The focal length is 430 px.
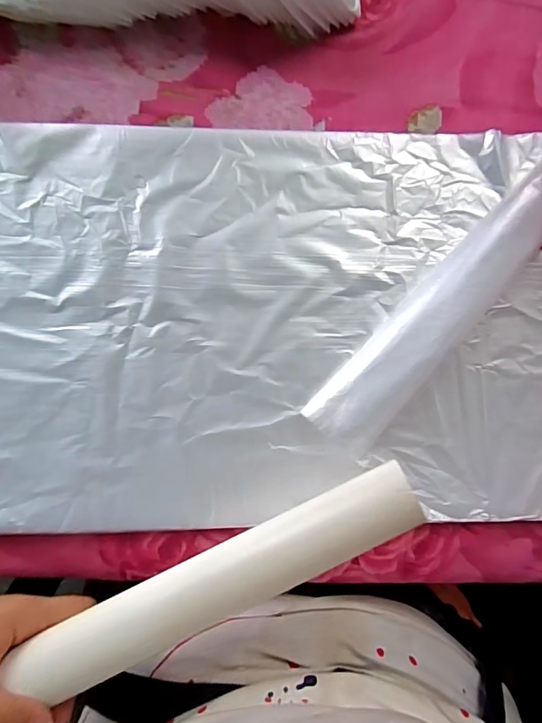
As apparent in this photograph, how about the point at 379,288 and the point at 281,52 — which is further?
the point at 281,52

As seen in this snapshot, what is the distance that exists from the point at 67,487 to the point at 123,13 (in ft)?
1.223

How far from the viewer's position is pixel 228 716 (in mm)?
244

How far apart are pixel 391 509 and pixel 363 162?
26.5 centimetres

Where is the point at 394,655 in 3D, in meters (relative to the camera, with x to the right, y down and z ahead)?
(0.091, 0.210, 0.297)

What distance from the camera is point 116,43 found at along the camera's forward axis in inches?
14.25

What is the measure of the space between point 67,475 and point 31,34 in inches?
13.84

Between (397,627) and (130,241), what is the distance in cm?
35.5

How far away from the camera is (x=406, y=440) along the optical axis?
309mm

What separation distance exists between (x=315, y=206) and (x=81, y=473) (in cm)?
26.6

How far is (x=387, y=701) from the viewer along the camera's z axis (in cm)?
26.2

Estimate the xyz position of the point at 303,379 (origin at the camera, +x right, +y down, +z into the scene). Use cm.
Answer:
(2.9, 1.3, 32.0)

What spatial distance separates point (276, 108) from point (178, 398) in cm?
24.9

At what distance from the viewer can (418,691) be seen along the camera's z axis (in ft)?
0.911

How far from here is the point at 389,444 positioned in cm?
30.7

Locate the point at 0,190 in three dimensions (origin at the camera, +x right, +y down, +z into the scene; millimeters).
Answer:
(-199, -129, 347)

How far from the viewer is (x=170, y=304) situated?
1.088 ft

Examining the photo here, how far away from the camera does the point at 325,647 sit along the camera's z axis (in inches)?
11.75

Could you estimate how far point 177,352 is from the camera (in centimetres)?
32.8

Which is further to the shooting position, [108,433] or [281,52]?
[281,52]
